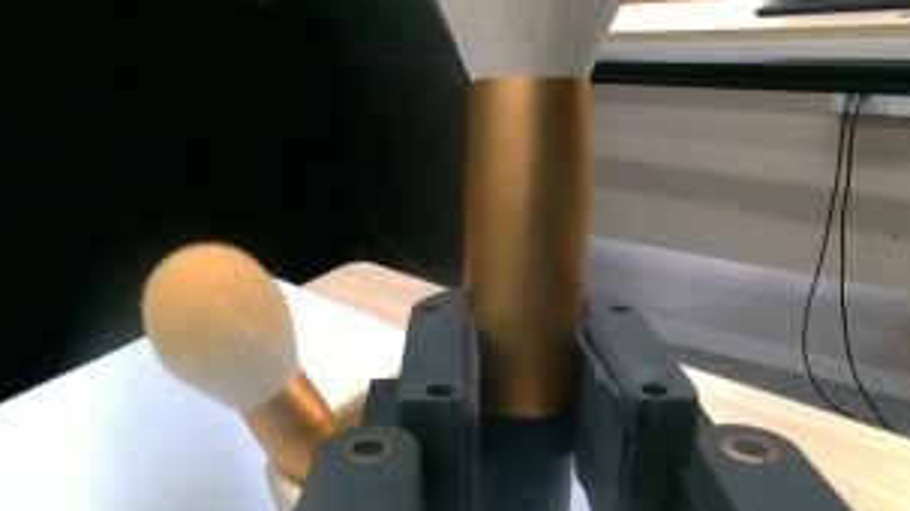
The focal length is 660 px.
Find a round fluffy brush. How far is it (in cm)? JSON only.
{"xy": [217, 314], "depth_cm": 19.4}
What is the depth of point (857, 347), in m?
1.379
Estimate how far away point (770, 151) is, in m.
1.276
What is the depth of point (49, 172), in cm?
86.3
